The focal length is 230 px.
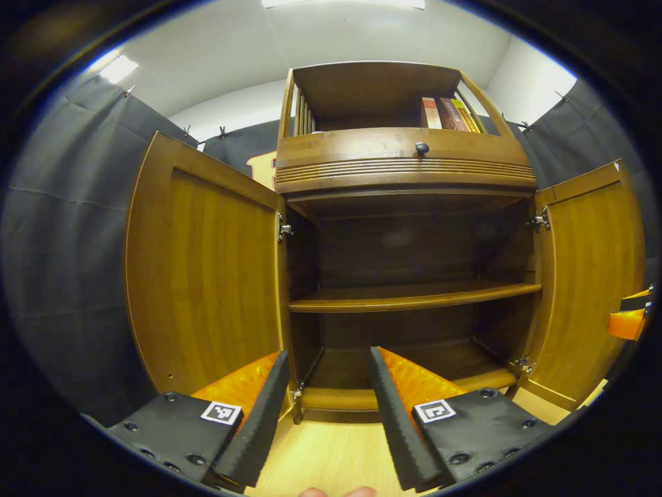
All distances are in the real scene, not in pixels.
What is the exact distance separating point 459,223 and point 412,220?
0.174 meters

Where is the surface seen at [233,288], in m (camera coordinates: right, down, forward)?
(-0.129, 0.060, 0.268)

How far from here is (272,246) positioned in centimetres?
37.5

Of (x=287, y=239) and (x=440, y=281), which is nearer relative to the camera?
(x=287, y=239)

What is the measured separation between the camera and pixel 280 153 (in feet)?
1.390

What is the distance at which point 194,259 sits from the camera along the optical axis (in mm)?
206

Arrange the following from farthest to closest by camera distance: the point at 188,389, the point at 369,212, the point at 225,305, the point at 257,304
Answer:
the point at 369,212, the point at 257,304, the point at 225,305, the point at 188,389

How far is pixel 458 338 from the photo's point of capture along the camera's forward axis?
0.656m

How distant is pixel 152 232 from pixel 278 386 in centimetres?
17.6

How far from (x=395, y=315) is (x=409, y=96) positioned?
3.140ft

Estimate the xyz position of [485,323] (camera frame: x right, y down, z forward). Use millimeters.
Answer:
(530, 285, 575)

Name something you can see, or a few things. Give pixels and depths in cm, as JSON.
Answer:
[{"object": "brown wooden shoe cabinet", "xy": [403, 165], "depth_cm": 37.0}]

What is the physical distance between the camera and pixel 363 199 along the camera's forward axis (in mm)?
429

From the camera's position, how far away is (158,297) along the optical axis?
15.2cm

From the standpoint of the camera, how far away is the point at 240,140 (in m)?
1.052

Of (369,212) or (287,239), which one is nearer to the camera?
(287,239)

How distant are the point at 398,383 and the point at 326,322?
0.635 metres

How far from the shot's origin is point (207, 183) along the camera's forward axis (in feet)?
0.735
